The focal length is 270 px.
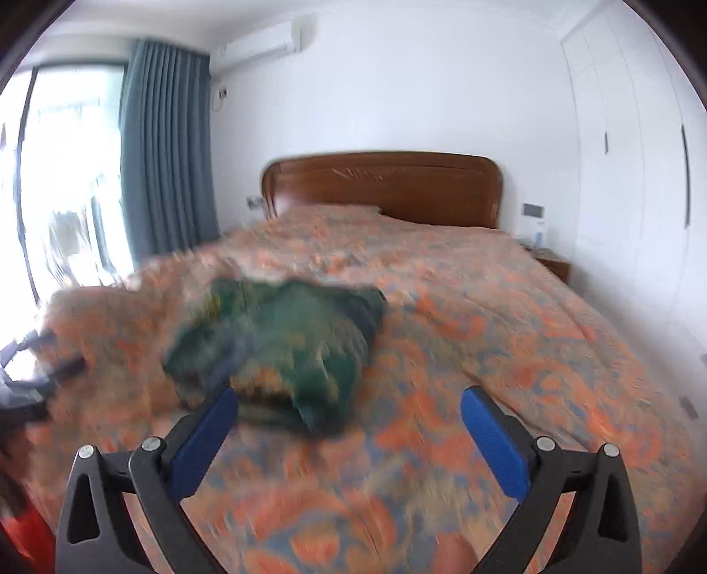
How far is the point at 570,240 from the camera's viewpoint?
5.141ft

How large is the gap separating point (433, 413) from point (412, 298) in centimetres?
34.8

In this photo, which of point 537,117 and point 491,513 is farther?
point 537,117

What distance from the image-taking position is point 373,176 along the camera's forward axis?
1.724 m

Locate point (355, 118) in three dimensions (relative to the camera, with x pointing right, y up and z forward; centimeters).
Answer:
(3.4, 138.2, 166.4)

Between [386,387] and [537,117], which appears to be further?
[537,117]

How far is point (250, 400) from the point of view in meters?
0.294

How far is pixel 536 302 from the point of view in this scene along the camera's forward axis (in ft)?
1.917

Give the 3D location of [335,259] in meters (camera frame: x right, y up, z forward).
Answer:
(-0.057, 0.174, 0.993)

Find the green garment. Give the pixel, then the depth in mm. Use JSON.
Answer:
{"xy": [283, 345], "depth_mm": 324}

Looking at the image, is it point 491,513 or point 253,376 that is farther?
point 253,376

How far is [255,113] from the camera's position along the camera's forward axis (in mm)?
1789

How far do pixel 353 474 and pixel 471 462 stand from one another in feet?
0.424

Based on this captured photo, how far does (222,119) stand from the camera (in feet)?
6.129

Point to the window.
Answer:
(66, 177)

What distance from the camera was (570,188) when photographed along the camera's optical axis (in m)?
1.394

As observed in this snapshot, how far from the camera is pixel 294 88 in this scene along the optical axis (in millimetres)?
1638

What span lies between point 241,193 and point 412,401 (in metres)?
2.376

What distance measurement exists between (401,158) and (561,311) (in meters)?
1.533
